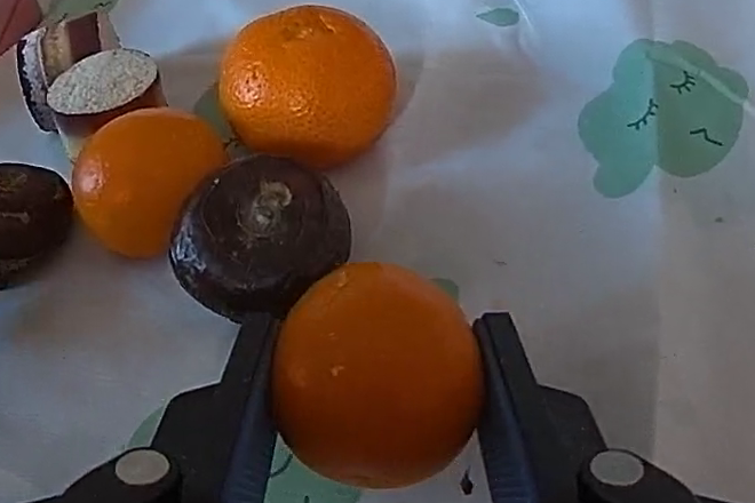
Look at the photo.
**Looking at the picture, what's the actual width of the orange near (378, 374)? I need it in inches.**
1.2 in.

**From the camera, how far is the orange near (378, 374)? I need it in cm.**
9.7 cm.

